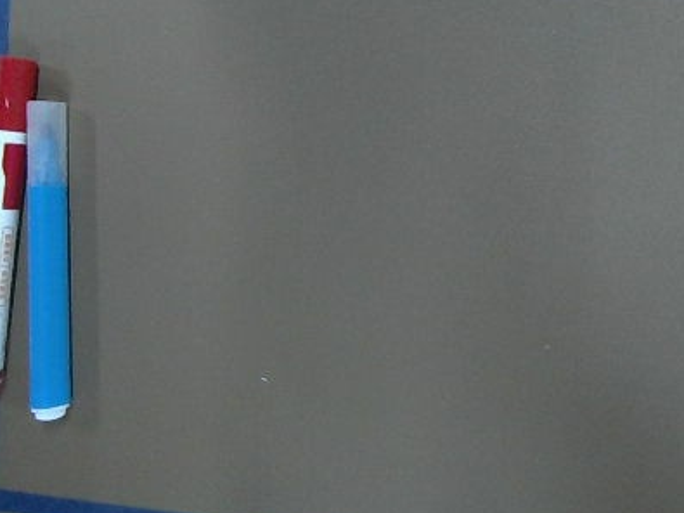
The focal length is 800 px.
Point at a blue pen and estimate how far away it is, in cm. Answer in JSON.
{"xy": [47, 118], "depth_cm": 33.3}
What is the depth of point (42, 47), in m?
0.345
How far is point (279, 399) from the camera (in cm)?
32.7
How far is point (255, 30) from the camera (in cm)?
32.9
